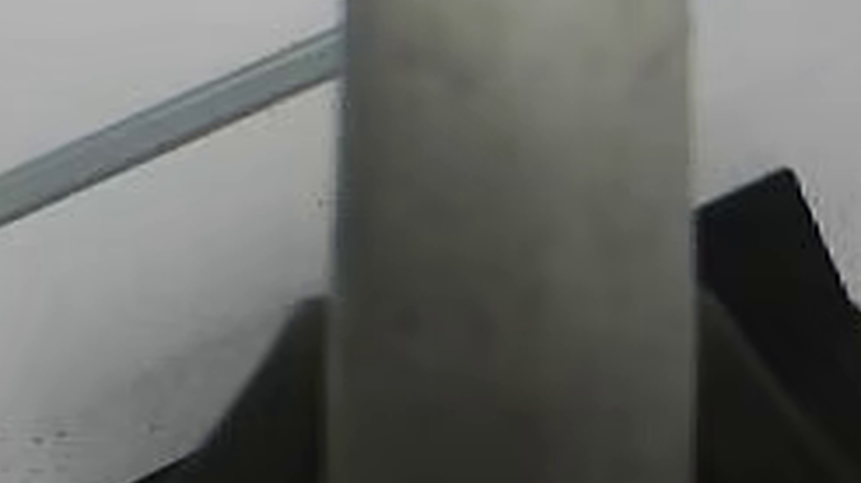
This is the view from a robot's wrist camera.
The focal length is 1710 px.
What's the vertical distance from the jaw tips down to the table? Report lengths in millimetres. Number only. 212
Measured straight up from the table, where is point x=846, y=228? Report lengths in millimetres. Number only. 0
